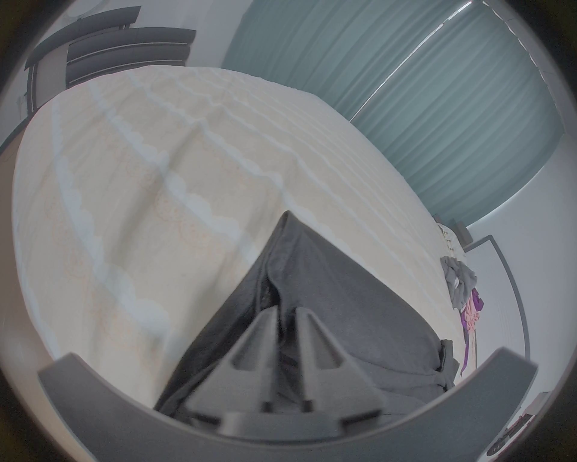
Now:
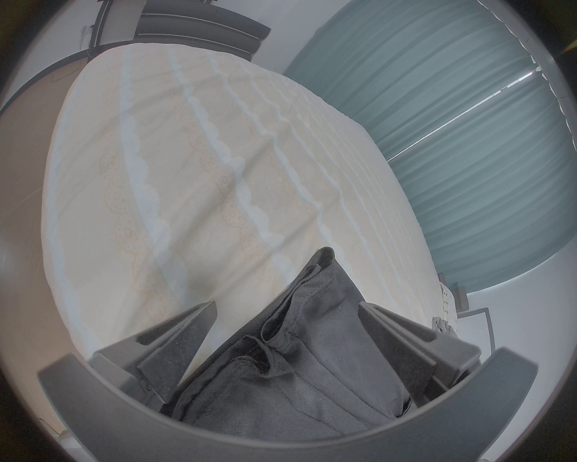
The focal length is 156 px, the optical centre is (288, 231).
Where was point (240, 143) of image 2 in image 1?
[167, 139]
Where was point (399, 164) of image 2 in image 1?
[364, 118]
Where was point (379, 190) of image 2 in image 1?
[344, 147]
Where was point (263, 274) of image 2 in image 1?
[216, 262]
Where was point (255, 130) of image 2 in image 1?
[183, 122]
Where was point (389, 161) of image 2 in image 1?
[352, 118]
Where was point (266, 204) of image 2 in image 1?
[205, 188]
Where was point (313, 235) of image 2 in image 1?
[272, 205]
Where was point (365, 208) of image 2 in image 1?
[331, 166]
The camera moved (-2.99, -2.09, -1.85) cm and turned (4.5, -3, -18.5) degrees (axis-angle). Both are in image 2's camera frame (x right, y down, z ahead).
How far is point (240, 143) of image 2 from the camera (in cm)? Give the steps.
Match in image 1: (167, 139)
Lens distortion: too large to triangulate
Estimated depth ≈ 15.0 cm
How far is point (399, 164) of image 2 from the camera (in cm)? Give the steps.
Match in image 1: (364, 118)
Lens distortion: too large to triangulate
Estimated depth ≈ 115.7 cm
